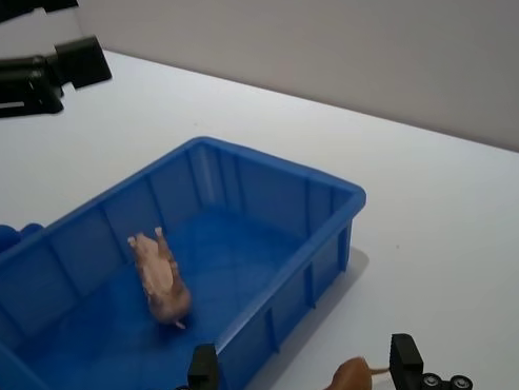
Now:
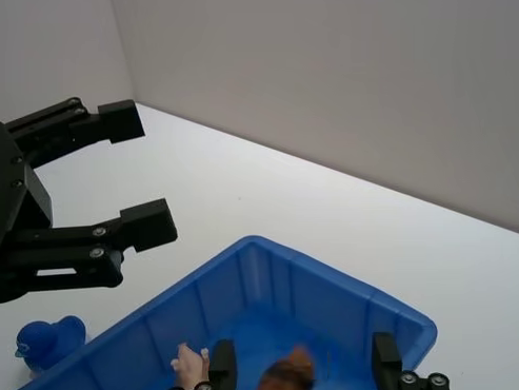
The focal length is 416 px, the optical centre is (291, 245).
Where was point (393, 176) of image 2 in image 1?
[342, 95]
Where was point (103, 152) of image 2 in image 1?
hidden
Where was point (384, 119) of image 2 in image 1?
[329, 37]
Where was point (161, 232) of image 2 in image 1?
[95, 70]
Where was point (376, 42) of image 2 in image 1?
out of view
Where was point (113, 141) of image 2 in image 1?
[47, 10]
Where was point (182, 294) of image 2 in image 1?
[136, 187]
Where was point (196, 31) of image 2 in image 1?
out of view
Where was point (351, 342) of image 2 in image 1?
[296, 226]
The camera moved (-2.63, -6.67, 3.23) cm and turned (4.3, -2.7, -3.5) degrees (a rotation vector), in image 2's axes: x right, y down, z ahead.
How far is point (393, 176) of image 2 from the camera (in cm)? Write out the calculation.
Match in image 1: (342, 95)
Lens distortion: small
Corrected for the turn = (342, 95) rotated by (-4.3, 2.7, 3.5) degrees = (369, 132)
Disparity in y = 132 − 176 = -44 px
Pixels from centre = 132 − 245 = -113 px
Depth = (focal length × move down − pixels from centre × move ahead) / disparity = (416 × (-6.67) − (-113) × 3.23) / (-44) = (-2774.72 − (-364.99)) / (-44) = -2409.73 / (-44) = 54.8 cm
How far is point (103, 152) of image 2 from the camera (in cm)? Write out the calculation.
Match in image 1: hidden, so can't triangulate
Estimated depth ≈ 67.1 cm
